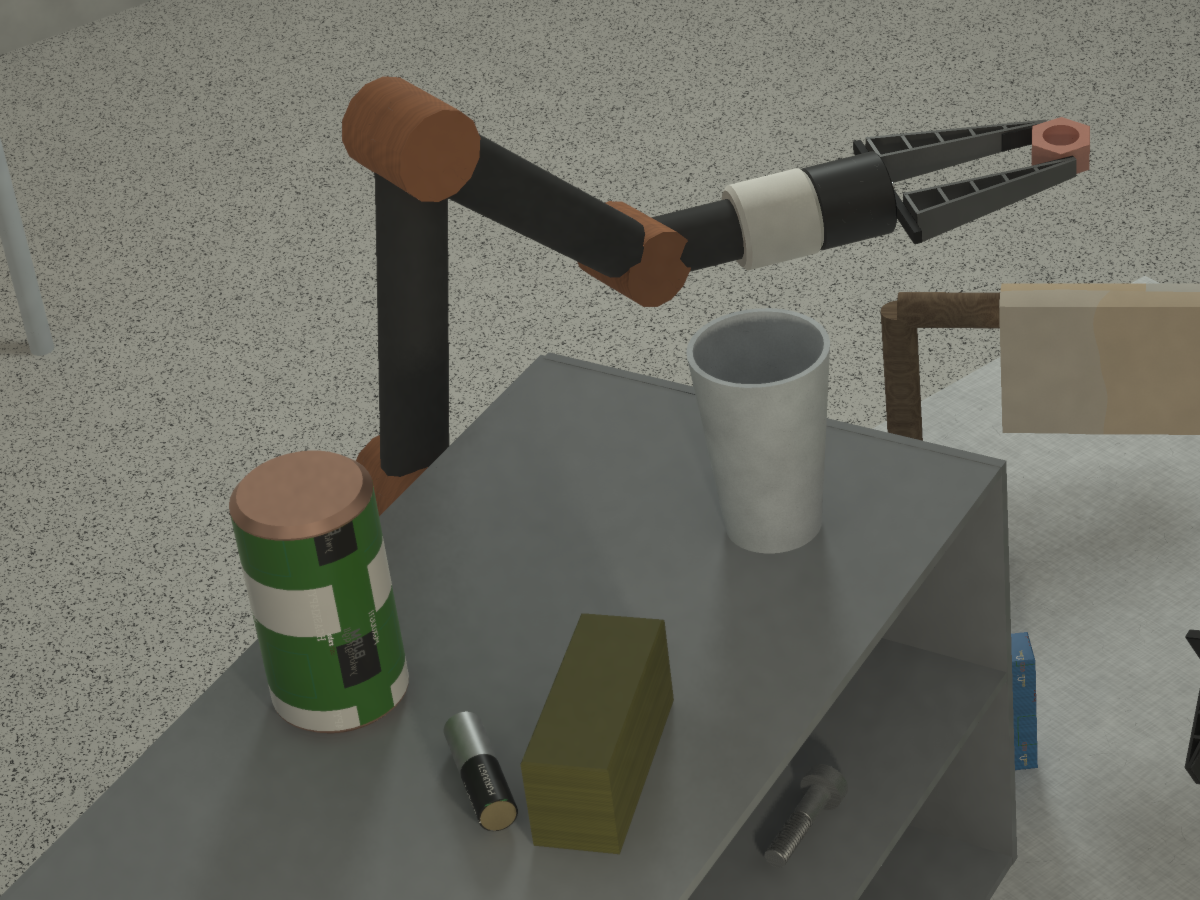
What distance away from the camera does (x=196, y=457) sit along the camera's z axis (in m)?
3.107

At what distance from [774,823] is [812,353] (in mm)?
246

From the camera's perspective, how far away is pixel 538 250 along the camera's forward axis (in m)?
3.391

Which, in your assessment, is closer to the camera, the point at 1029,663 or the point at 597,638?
the point at 597,638

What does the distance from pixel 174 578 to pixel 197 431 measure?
0.268 metres

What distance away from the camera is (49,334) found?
3.310 m

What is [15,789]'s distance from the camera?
105.61 inches

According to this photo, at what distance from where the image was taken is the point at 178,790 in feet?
4.280

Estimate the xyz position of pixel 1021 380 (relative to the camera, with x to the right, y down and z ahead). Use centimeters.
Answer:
(25.1, -4.1, 168.0)

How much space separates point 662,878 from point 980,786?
401mm

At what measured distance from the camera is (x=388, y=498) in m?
1.639

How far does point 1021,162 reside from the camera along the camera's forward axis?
135.45 inches

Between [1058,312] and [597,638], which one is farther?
[1058,312]

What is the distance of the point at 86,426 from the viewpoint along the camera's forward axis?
318.1 centimetres

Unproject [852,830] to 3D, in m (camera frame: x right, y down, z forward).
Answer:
(0.128, 0.193, 1.432)

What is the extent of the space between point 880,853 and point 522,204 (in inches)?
18.05

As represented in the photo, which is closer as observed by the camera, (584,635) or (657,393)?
(584,635)
